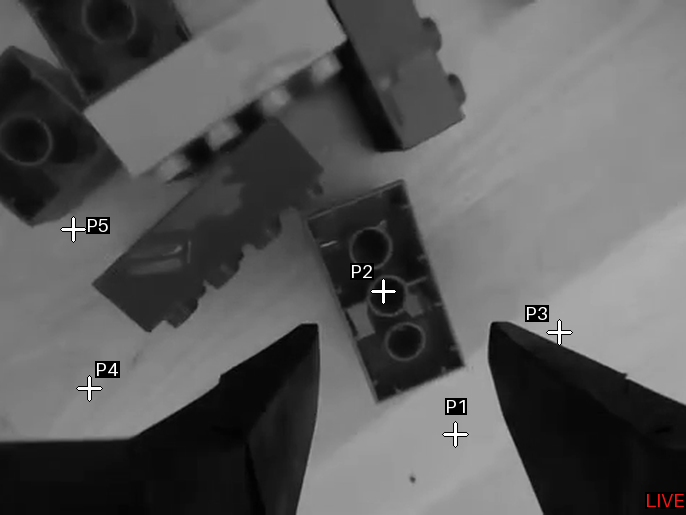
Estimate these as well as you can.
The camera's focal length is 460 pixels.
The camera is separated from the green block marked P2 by 142 mm.
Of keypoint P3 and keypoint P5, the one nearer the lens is keypoint P5.
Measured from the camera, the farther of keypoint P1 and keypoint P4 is keypoint P1.
